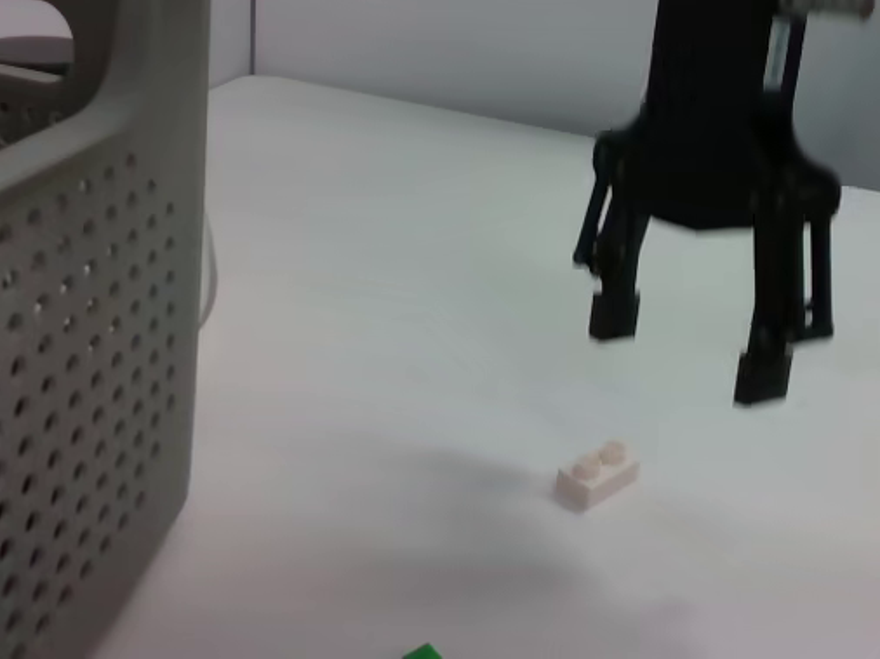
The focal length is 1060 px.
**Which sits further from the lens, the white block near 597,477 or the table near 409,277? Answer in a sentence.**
Comparing how far the table near 409,277 and the white block near 597,477 are from the camera, the farther is the table.

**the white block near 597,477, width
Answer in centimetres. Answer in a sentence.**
The width of the white block near 597,477 is 1.7 centimetres.

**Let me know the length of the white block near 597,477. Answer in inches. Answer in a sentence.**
In real life, the white block near 597,477 is about 1.2 inches long.

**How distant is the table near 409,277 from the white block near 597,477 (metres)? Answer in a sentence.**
The direct distance between the white block near 597,477 and the table near 409,277 works out to 0.195 metres.

